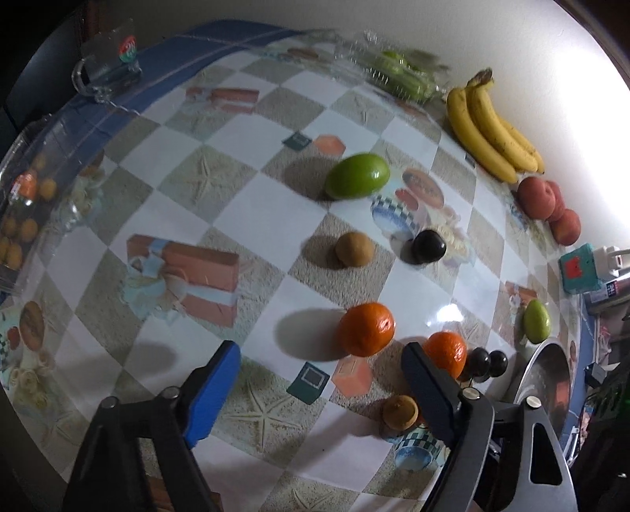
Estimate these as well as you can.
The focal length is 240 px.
Prompt: To get the plum at 428,245 out of the picture by the shortest sideways route, do I slide it left or right?
Response: Right

Prompt: If this photo were placed immediately to the right of another photo, would the plum at 428,245 be closer to the join than to this photo's outer edge?
Response: No

Prompt: Looking from the bottom of the picture upward, is the brown fruit at 354,249 seen later than the orange at 367,329?
Response: Yes

